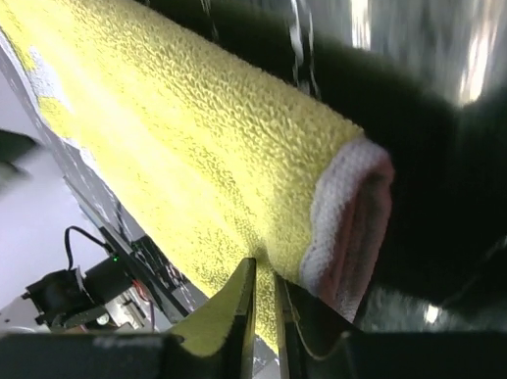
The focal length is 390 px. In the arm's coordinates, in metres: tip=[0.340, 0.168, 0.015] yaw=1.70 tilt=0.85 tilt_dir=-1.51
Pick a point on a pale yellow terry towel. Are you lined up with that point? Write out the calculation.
Pale yellow terry towel: pixel (231, 165)
Going straight down, the gripper lands at: (283, 253)
Offset right in the image ≈ 0.001 m
Offset up in the image ≈ 0.057 m
Image right, in the arm's axes = (cos(yaw), sin(yaw)) = (cos(1.70), sin(1.70)) = (-0.129, 0.992)
Image up, in the arm's axes = (-sin(yaw), cos(yaw)) = (-0.992, -0.129)
Move = offset right × image right + offset up × image up = 0.001 × (-0.129, 0.992) + 0.057 × (-0.992, -0.129) = (-0.057, -0.006) m
New position = tip + move = (0.340, 0.168) + (-0.057, -0.006) = (0.283, 0.162) m
Distance to move = √((-0.057)² + (-0.006)²) = 0.057 m
Lined up (within 0.02 m)? 0.057 ≥ 0.02, so no
